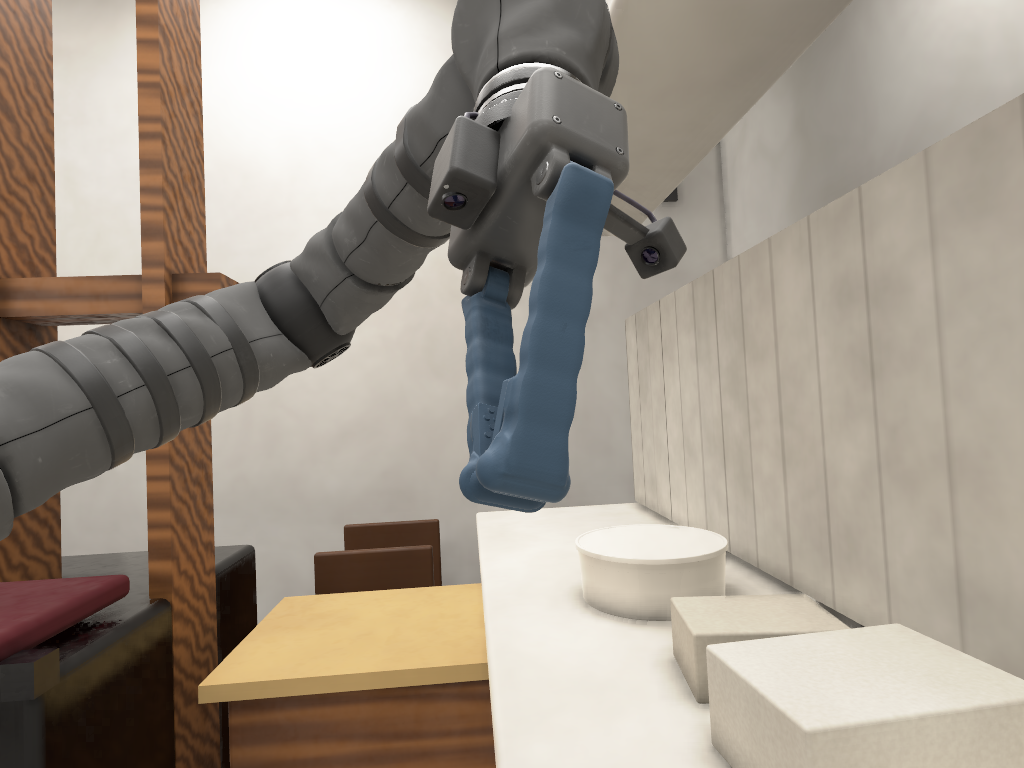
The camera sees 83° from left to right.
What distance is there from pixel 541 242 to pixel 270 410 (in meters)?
2.45

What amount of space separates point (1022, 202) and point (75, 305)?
1.54 m

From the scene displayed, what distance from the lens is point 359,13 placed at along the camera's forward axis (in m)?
2.54

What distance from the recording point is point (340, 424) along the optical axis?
2.46m

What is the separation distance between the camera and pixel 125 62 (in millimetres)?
2453

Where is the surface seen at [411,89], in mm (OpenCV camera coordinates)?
(-438, -1284, 2541)

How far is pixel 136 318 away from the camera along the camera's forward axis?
425 millimetres

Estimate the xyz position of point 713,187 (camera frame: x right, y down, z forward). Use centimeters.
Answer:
(90.8, -88.6, 262.8)

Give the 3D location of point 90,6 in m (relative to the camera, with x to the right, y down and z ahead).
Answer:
(-1.773, -1.588, 2.452)

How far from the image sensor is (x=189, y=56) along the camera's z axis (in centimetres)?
134.9

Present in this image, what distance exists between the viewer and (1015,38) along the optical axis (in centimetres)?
123.7

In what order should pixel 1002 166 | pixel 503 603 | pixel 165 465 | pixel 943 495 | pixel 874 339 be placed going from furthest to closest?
pixel 165 465 > pixel 503 603 > pixel 874 339 > pixel 943 495 > pixel 1002 166

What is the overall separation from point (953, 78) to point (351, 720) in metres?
1.94

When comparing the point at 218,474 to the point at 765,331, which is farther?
the point at 218,474

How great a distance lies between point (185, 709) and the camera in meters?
1.20

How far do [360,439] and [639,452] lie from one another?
1.20m

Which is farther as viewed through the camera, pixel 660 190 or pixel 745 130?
pixel 745 130

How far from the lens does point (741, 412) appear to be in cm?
118.2

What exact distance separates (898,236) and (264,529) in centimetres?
239.5

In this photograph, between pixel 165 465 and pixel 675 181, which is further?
pixel 675 181

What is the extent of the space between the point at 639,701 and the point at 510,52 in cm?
67.6

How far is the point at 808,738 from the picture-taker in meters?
0.43

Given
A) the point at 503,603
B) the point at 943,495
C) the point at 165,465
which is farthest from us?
the point at 165,465
